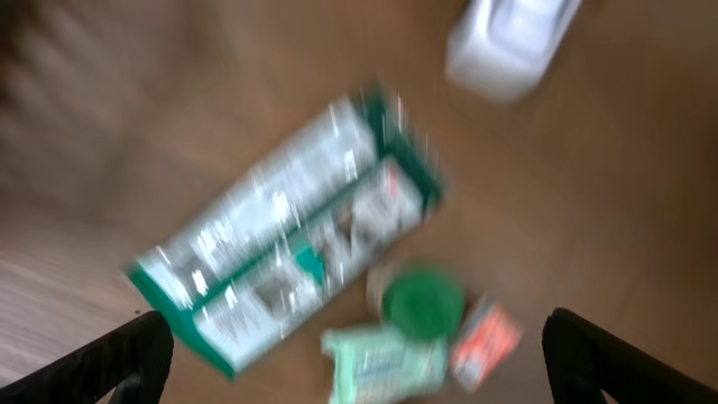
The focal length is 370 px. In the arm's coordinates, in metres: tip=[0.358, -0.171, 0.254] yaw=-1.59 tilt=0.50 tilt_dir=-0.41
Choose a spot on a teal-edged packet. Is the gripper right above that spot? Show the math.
Teal-edged packet: pixel (285, 239)
Spot straight below the gripper: (303, 238)
Offset right in the image ≈ -0.016 m
Offset up in the image ≈ -0.001 m
Image right, in the arm's axes = (cos(yaw), sin(yaw)) = (cos(-1.59), sin(-1.59)) = (-0.019, -1.000)
Image up, in the arm's axes = (-sin(yaw), cos(yaw)) = (1.000, -0.019)
Move = offset right × image right + offset up × image up = -0.016 × (-0.019, -1.000) + (-0.001) × (1.000, -0.019) = (-0.001, 0.016) m
Goal = tip + move = (0.358, -0.171) + (-0.001, 0.016) = (0.357, -0.155) m
Distance to move = √((-0.001)² + 0.016²) = 0.016 m
Lined up (within 0.02 m)? 0.016 < 0.02, so yes
